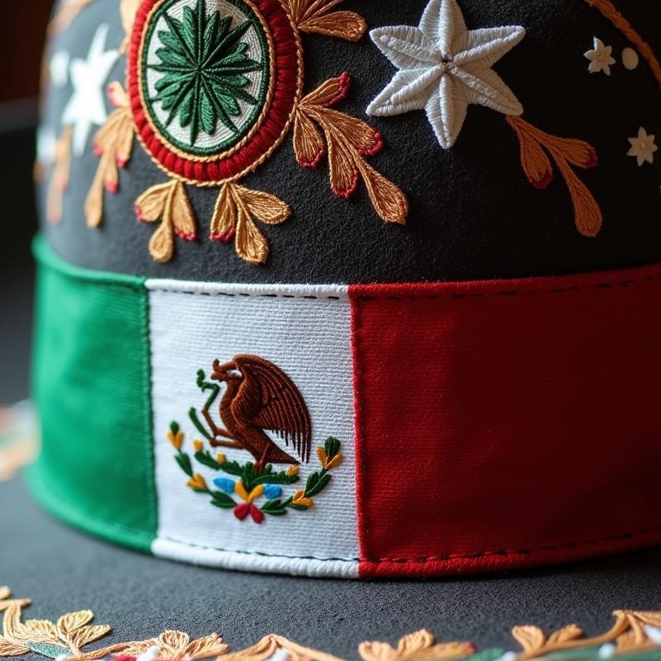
The distance between the lens and the eagle embroidery located at (253, 434) is 417 mm.
The distance between the lens and pixel (641, 189) is 411 mm.
The distance between the lens and the green fabric stripe located at (93, 401) is 452 mm.
The distance between the lens and the white fabric stripe located at (322, 386) is 409 mm.
